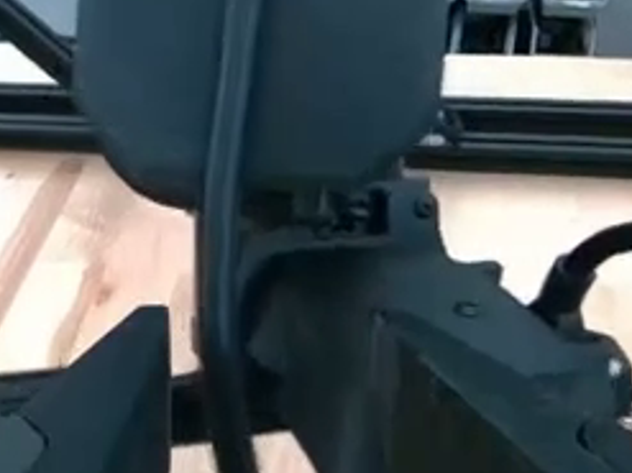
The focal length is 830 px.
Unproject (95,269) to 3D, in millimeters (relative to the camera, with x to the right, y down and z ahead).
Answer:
(-137, 21, 498)

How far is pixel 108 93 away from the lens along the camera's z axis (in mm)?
126

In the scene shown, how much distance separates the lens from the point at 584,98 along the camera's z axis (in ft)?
2.094

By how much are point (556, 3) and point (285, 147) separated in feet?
7.086

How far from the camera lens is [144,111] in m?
0.126

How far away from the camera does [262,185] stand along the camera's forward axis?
0.429 ft

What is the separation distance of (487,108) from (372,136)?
51.1 centimetres

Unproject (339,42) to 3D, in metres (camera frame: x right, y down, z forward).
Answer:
(0.003, -0.030, 0.127)

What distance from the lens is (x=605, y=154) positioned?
585 mm

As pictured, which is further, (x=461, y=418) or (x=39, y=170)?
(x=39, y=170)

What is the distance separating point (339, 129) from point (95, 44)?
40 mm

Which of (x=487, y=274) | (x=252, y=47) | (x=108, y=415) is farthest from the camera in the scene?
(x=487, y=274)

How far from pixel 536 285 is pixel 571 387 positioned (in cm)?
34.6

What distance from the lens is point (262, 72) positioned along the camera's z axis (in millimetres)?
127

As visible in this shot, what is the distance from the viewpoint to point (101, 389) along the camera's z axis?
0.253 ft

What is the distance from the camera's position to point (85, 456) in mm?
64

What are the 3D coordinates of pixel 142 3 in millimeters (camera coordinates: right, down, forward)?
(-27, -36, 125)

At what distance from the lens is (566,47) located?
223.1 centimetres

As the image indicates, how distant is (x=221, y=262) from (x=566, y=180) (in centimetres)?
49.5

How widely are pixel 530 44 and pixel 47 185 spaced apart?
1873mm

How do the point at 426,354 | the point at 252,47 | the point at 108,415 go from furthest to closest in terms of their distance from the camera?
the point at 252,47, the point at 426,354, the point at 108,415
